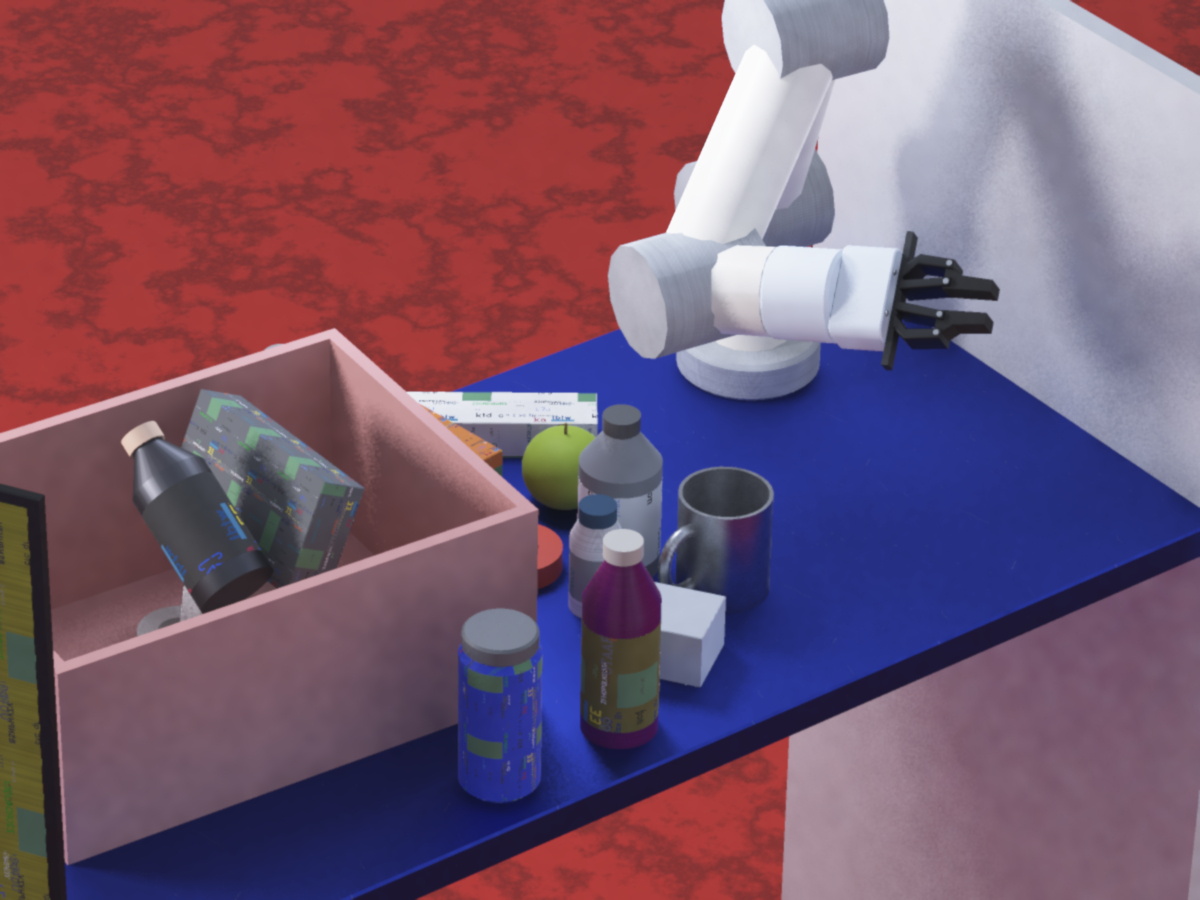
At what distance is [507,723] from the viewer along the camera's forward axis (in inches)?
137.21

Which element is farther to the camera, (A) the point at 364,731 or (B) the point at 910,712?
(B) the point at 910,712

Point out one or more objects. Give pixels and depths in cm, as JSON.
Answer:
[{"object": "mug", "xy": [722, 537], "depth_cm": 370.0}, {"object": "jar", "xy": [499, 705], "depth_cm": 347.6}]

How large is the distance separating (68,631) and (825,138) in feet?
2.81

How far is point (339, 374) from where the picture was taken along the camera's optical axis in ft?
12.31

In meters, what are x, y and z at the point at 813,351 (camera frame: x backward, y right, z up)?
(-4.009, 0.179, 0.083)

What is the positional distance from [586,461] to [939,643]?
0.31 meters

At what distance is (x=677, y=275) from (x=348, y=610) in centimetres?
41.2

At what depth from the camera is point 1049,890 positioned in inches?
166.56

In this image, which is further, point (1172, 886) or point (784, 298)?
point (1172, 886)

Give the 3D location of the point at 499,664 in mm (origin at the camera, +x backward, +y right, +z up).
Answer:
(-3459, -73, -155)

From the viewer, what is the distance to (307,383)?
3.76 meters

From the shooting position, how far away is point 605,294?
18.271 feet

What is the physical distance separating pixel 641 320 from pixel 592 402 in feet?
0.65

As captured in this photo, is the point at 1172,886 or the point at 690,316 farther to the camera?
the point at 1172,886

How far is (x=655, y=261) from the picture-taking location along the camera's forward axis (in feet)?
12.18

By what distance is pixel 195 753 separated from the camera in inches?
136.93

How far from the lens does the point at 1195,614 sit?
12.887 ft
